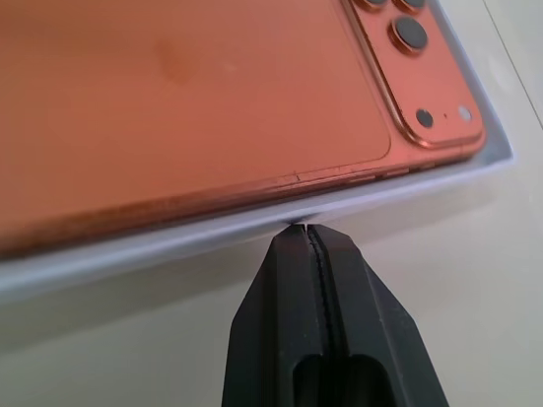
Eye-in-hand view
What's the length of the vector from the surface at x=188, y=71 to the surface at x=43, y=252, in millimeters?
51 millimeters
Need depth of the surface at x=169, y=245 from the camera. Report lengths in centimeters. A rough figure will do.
8 centimeters
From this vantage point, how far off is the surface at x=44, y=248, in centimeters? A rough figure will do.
7 centimeters
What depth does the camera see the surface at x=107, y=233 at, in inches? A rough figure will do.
3 inches
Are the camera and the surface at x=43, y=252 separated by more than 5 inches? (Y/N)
N
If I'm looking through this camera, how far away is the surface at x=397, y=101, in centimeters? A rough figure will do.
12 centimeters
